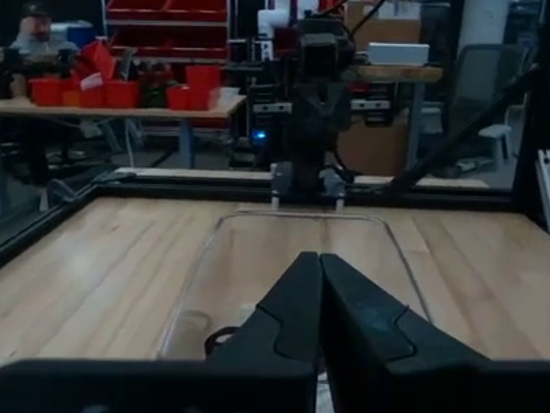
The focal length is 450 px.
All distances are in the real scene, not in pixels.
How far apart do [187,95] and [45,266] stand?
70.64 inches

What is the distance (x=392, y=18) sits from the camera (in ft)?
8.494

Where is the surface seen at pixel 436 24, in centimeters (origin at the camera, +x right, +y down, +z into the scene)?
(156.5, -176.2, 421.5)

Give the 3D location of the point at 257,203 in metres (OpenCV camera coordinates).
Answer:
(-0.030, -0.005, 0.758)

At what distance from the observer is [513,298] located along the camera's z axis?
481mm

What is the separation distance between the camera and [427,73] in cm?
223.1

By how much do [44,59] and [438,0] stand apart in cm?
350.3

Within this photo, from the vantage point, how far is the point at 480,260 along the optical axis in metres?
0.572

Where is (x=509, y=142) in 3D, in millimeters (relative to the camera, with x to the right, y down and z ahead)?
(1349, -371, 2507)

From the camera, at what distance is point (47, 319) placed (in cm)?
43.7

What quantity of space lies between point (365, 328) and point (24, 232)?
2.087ft

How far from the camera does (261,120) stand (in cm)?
58.6

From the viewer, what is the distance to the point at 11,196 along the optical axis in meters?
3.086

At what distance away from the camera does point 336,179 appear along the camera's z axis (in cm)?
75.6

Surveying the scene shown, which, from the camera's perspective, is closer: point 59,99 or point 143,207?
point 143,207

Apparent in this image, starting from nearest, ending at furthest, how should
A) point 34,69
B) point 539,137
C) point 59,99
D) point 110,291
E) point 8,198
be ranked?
point 110,291 < point 539,137 < point 59,99 < point 34,69 < point 8,198

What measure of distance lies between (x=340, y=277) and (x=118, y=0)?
4.321 meters

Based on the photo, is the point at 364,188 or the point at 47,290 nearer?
the point at 47,290

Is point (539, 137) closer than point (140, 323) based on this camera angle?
No

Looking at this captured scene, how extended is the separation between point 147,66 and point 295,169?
1778 mm

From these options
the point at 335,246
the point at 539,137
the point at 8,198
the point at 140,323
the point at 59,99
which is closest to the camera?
the point at 140,323

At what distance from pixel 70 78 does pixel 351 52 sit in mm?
2100

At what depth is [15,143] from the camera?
306.6 centimetres
